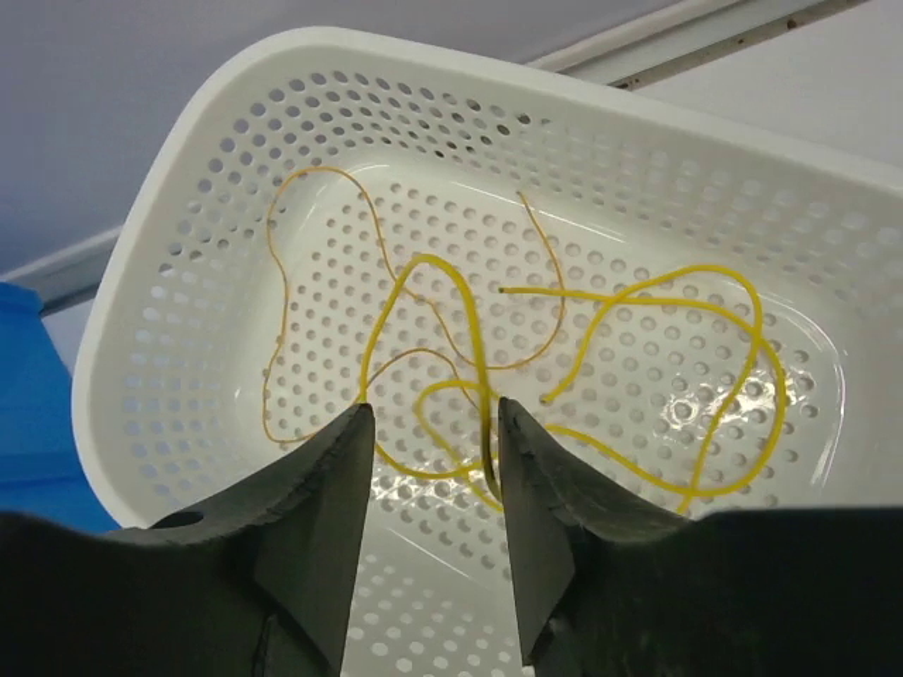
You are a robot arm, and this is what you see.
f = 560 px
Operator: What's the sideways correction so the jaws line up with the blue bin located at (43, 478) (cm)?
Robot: Left: 22.0 centimetres.
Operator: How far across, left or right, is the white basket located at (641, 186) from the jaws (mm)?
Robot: Right: 86 millimetres.
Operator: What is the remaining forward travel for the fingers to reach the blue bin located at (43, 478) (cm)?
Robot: 5.7 centimetres.
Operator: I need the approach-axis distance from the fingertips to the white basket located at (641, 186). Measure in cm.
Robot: 12.3 centimetres.
